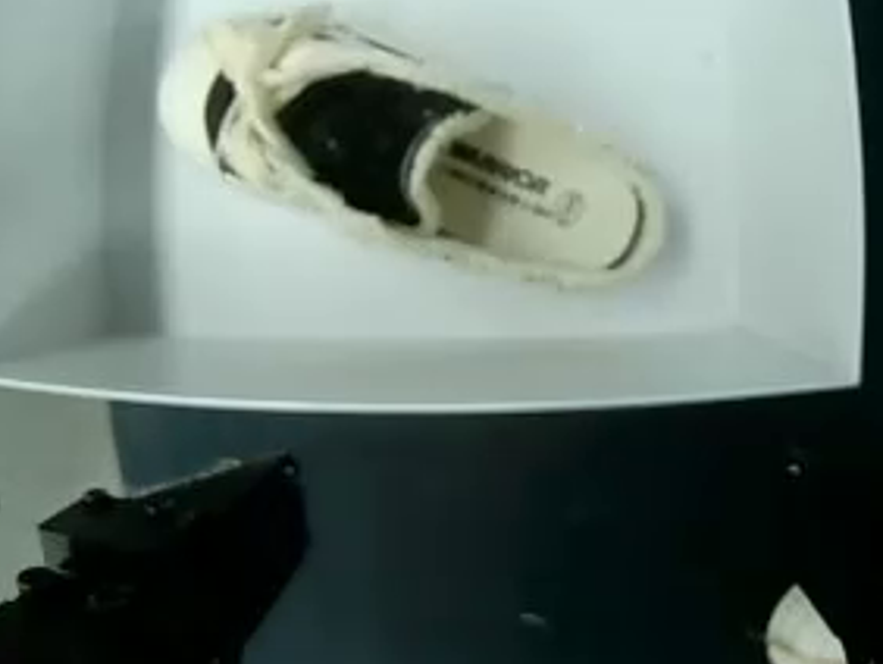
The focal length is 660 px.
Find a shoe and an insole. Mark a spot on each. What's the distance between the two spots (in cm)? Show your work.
Shoe: at (308, 111), depth ≈ 28.2 cm
Insole: at (524, 189), depth ≈ 31.3 cm
Difference across the image ≈ 10.3 cm
Depth difference = 31.3 - 28.2 = 3.1 cm
Distance = √(difference across the image² + depth difference²) = √(10.3² + 3.1²) = 10.8 cm
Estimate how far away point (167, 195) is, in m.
0.34
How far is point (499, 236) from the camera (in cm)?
31.3
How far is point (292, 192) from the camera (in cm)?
27.0
